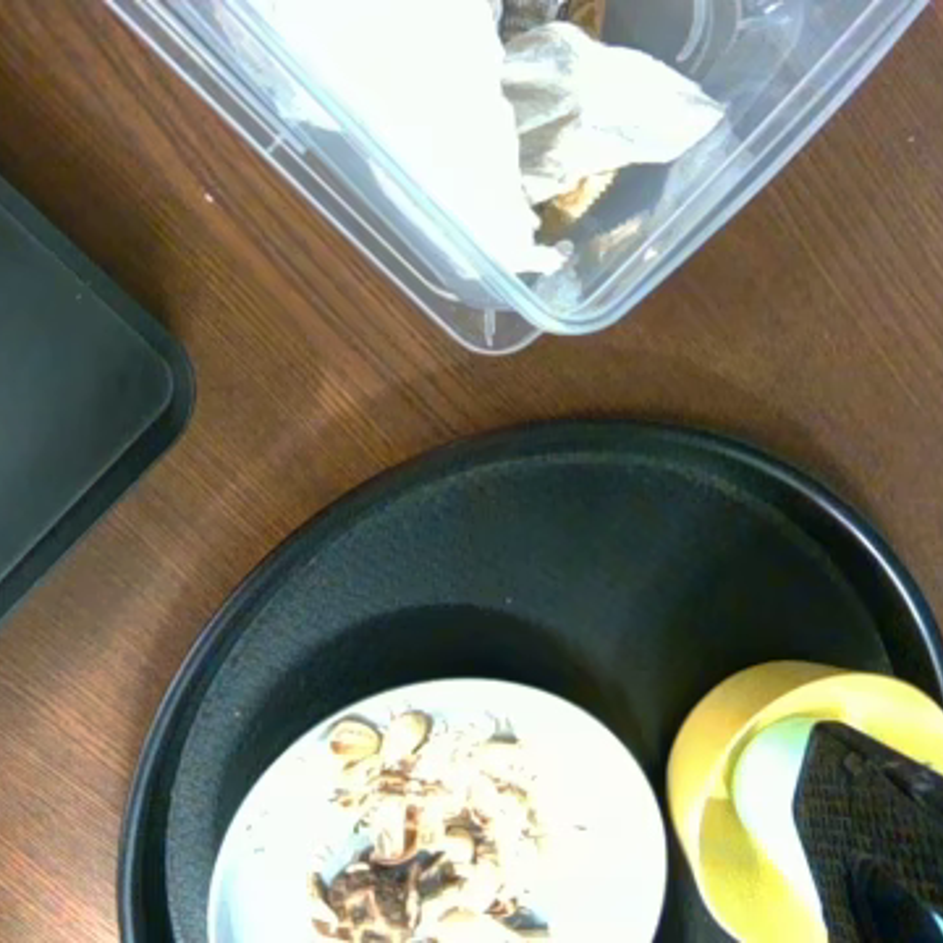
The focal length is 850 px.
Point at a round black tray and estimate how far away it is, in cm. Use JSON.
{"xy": [595, 561], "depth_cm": 34.7}
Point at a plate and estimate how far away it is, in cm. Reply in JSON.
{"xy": [595, 891], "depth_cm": 36.4}
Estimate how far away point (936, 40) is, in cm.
34.7
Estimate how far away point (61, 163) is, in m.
0.294
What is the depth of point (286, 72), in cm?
26.8
